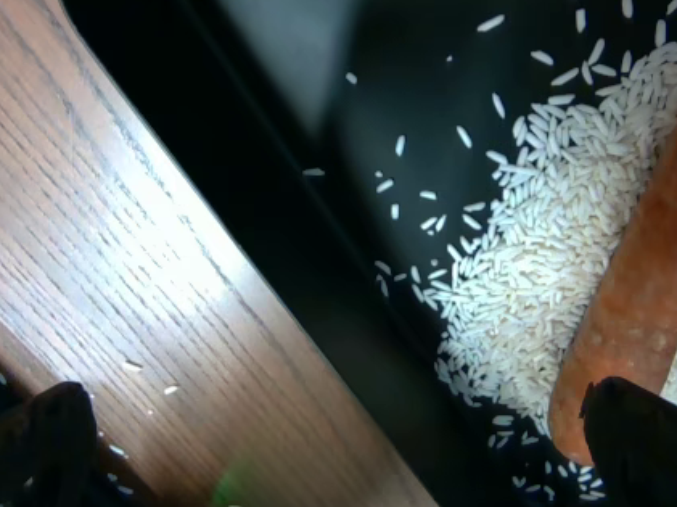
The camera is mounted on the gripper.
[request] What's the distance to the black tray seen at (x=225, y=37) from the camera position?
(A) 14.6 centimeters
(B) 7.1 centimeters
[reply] A
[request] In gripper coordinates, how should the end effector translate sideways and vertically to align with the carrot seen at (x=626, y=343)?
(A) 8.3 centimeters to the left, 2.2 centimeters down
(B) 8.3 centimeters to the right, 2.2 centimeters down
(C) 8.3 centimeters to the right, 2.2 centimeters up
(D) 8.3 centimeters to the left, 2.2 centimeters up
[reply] B
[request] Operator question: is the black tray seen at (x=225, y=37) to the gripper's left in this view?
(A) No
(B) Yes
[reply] B
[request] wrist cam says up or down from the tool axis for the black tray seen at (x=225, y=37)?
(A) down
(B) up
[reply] B
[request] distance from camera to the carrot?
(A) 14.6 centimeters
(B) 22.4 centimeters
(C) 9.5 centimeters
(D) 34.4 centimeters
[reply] A
